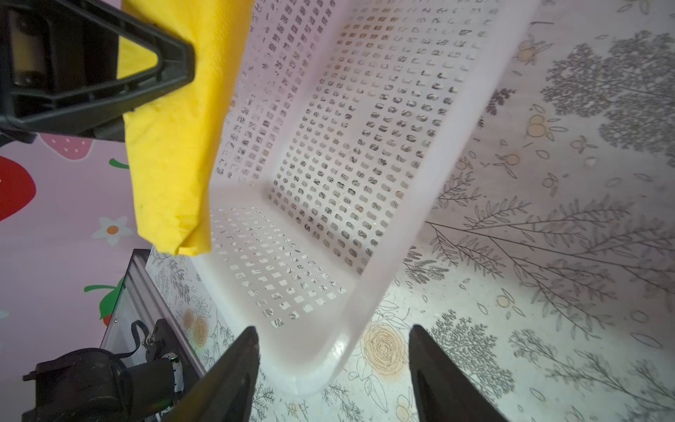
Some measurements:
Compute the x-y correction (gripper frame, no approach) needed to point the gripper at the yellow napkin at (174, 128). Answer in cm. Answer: The gripper should go 7.6 cm to the left and 6.7 cm up.
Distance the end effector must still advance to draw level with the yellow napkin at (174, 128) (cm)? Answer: Looks like 5.8 cm.
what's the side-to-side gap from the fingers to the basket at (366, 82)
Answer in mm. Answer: 40 mm to the right, more or less.
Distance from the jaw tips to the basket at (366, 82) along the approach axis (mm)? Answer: 230 mm in the pointing direction.
